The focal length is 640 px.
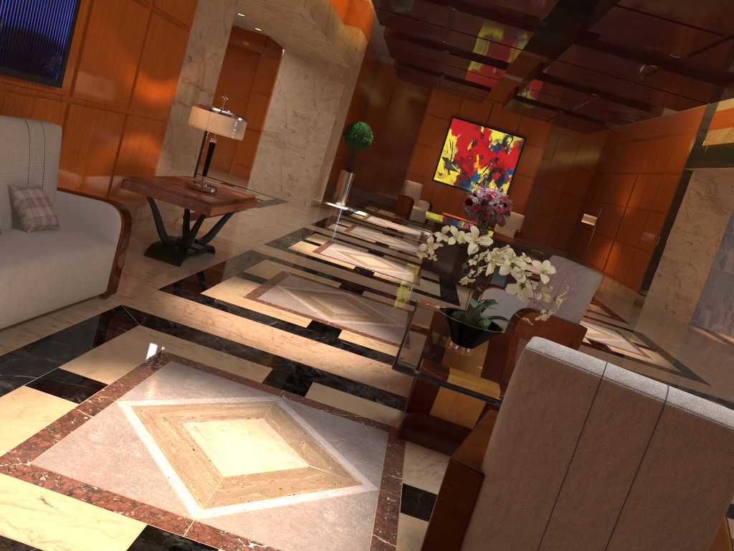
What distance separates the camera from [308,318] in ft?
15.5

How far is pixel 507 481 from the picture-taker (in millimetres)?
1668

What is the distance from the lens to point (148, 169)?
557cm

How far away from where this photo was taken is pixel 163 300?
4.14 m

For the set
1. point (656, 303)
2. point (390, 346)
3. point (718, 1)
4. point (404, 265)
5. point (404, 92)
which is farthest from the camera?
point (404, 92)

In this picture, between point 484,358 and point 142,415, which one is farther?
point 484,358

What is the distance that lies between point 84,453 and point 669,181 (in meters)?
12.6

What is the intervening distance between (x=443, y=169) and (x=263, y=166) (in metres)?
5.87

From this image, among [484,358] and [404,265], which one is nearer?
[484,358]

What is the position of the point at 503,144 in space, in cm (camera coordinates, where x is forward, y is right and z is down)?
(1644, 353, -273)

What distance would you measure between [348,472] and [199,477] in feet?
2.13

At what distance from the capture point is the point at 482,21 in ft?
26.1

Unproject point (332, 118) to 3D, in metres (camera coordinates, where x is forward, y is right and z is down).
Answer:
(12.17, -0.67, -2.53)

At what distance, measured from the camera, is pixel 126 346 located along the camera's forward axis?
3.25 metres

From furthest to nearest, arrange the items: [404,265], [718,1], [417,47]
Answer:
[417,47]
[404,265]
[718,1]

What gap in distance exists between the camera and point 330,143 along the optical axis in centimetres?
1257

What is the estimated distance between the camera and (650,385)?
1.51 meters

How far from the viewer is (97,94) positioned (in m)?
4.40

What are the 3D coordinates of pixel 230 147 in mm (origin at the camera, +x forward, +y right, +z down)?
(14139, -3040, -2283)

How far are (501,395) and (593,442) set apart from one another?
1.11m

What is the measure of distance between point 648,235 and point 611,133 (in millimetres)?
6230

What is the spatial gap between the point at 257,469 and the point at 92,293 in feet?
5.58
